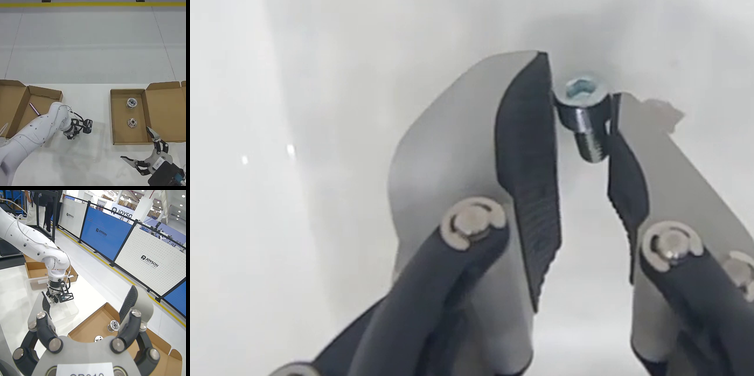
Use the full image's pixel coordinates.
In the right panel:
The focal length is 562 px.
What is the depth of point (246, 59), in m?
0.114
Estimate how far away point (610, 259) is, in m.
0.159
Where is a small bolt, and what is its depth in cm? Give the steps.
Pixel: (582, 119)
Edge pixels: (582, 76), (587, 161)
Size in pixels = sqrt((587 - 582)^2 + (161 - 76)^2) = 85 px
Real size: about 2.0 cm
Distance = focal length * real size / size in pixels = 562 * 2.0 / 85 = 13.2 cm
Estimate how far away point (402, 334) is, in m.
0.076
